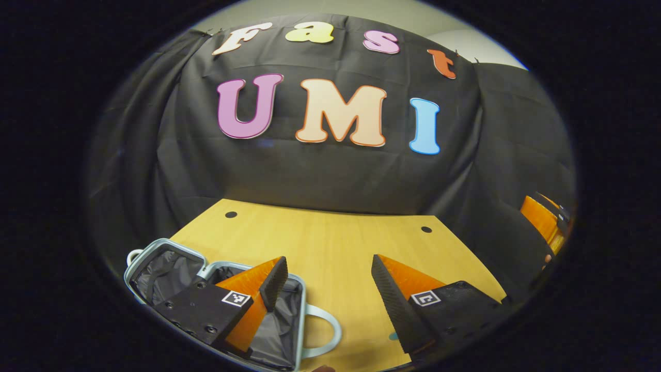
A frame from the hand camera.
Q1. Give me the range from the camera to pixel 368,157. Round it.
A1. about 0.62m

Q2. Estimate the true distance between pixel 401,240 and the wooden table at 335,235. Round it.
A2. about 0.24m

Q3. Which is nearest the camera out of the wooden table at 335,235 and pixel 391,162?
A3. the wooden table at 335,235

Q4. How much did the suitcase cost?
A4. Can't tell from the photo.

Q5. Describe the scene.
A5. A fisheye view shows a light wooden table with an open, pale blue case with a dark lining at its left side. Two gripper fingers with orange pads and black-and-white markers reach in from the bottom. Behind the table, colorful letters spelling "Fast UMI" hang on a black cloth.

Q6. does pixel 436,182 sit closer to the lens than pixel 363,83 does
A6. no

